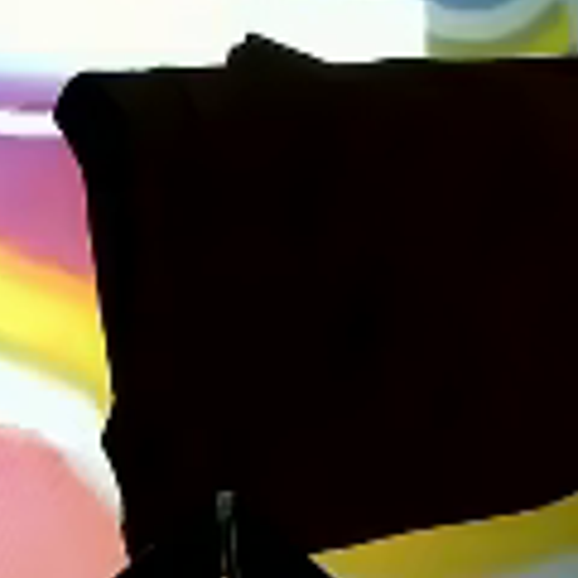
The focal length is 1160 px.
Input: Give me the range from the camera to the surface at (x=368, y=31). Measure in centimetres. Format: JSON
Output: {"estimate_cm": 41.3}
Input: What distance is the surface at (x=459, y=12) from the camera at? Measure in centimetres. Format: JSON
Output: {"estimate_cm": 42.9}
Input: Does the camera see the surface at (x=113, y=16) from a shorter distance than the surface at (x=493, y=537)? Format: JSON
Output: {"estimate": true}
